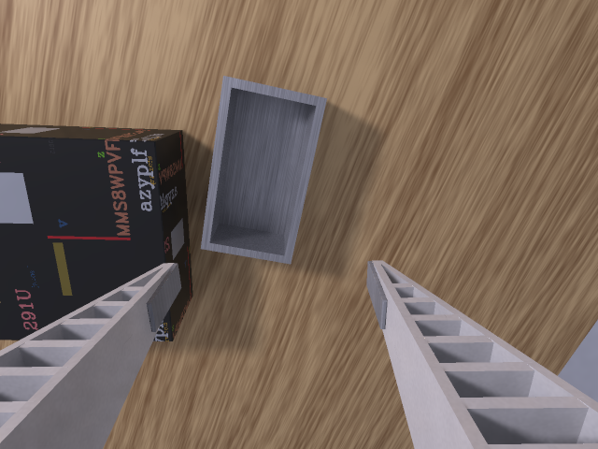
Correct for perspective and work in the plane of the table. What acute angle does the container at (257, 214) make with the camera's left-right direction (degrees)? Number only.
78
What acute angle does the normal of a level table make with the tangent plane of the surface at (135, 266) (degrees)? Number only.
90
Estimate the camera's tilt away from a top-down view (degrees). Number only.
20
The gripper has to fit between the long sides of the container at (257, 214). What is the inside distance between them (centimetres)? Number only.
6.3
